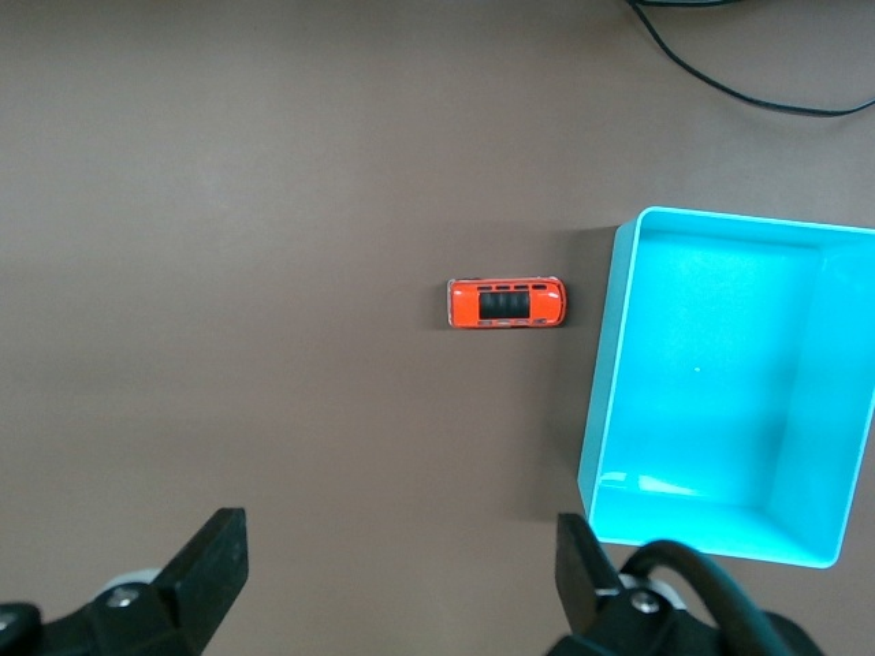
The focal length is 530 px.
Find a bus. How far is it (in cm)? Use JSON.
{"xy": [506, 302], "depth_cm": 52.7}
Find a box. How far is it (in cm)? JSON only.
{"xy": [609, 369], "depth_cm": 51.2}
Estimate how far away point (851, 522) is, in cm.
59.2
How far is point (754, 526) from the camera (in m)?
0.536
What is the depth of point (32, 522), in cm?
64.4
